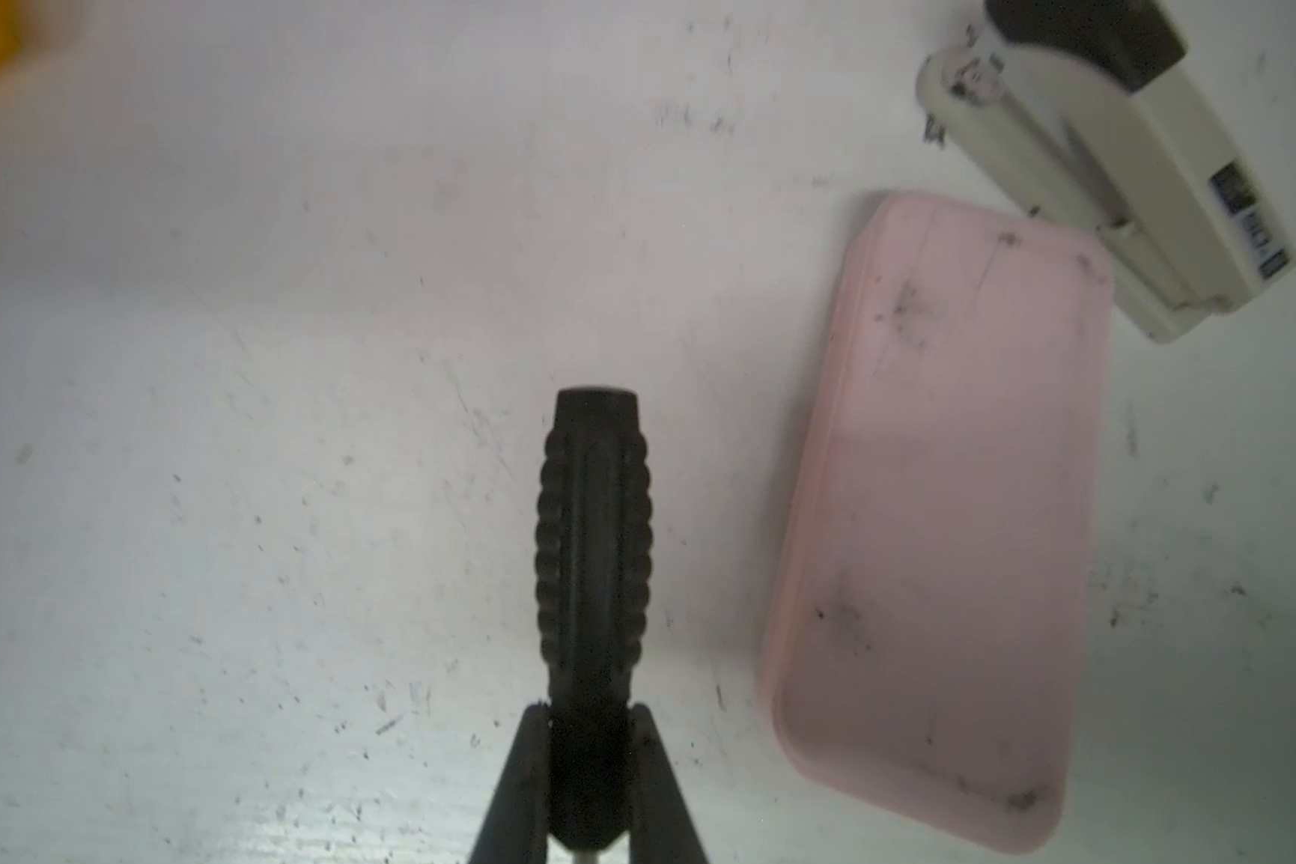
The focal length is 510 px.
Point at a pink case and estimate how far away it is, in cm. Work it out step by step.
Location: (926, 619)
Edge pixels: (901, 813), (982, 209)
Size in the image = sqrt((982 - 901)^2 + (813 - 209)^2) = 609 px
True size ≈ 19.7 cm
Depth = focal length * true size / size in the image = 510 * 19.7 / 609 = 16.5 cm
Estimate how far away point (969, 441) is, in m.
0.170
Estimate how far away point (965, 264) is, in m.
0.184
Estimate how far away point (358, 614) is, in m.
0.193
